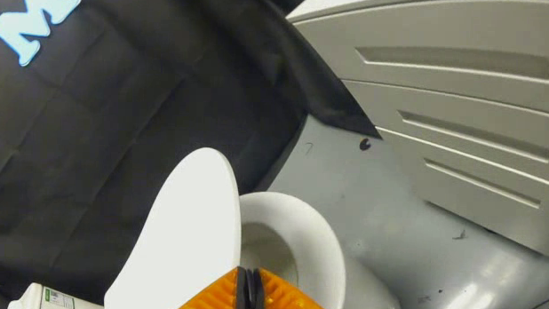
What's the camera depth reading for pixel x=302, y=146, in cm? Digits only. 107
Pixel x=37, y=11 is how far from the camera, in cm? Digits only. 71
depth check: pixel x=354, y=216 beyond pixel x=263, y=150? No.
How far is pixel x=234, y=105 from where the picture was taken, in cm? Digits only. 111
What is the distance between the camera and pixel x=318, y=202, in cm? Digits only. 84
How far back from the lens is pixel x=238, y=166, in cm? Digits only. 113
